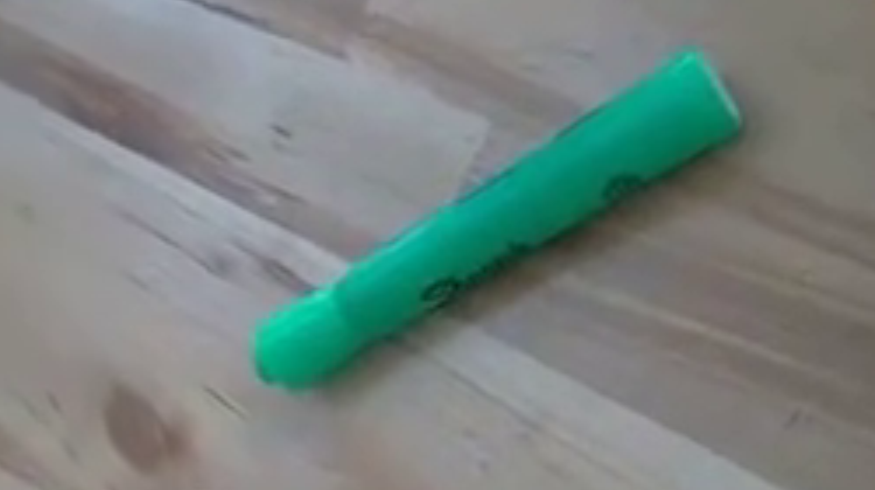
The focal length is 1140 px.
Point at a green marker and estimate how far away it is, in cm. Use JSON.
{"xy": [628, 145], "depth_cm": 22.7}
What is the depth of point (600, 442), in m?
0.236
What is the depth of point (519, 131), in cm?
25.6
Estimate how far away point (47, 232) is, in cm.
33.6
